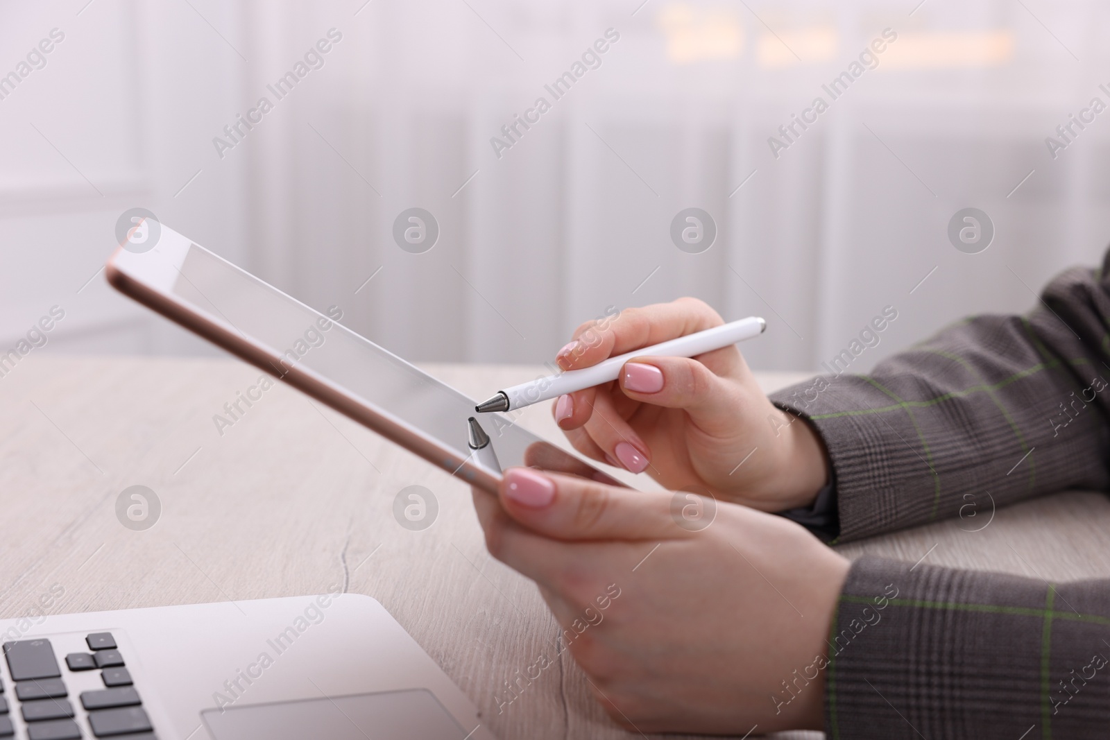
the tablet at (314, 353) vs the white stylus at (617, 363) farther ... The white stylus
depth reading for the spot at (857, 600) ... 51.6 cm
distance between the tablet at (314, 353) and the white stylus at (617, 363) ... 22.3 cm
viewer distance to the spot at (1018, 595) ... 51.8 cm
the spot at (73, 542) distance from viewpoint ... 63.7 cm
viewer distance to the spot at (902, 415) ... 72.9 cm
